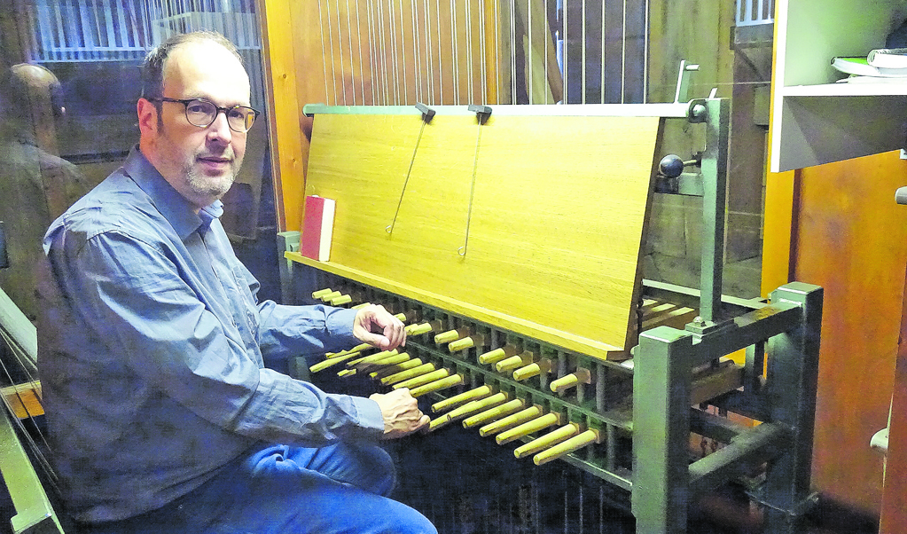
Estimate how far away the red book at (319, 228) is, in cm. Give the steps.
Edges: (321, 197), (313, 259)
Actual span ≈ 13.2 cm
Apparent span = sqrt((321 - 313)^2 + (259 - 197)^2) = 63 px
Focal length ≈ 710 px
Distance from the camera = focal length * actual span / apparent span = 710 * 13.2 / 63 = 148.8 cm
